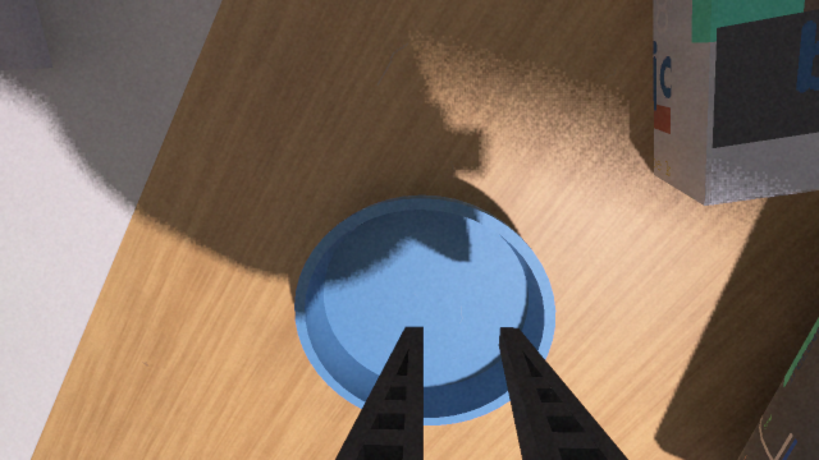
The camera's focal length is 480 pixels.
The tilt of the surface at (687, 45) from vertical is 0°.
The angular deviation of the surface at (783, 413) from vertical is 18°.
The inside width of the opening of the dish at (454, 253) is 72mm.
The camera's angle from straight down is 21°.
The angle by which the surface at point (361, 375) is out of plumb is 17°.
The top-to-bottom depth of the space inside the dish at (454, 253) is 12mm.
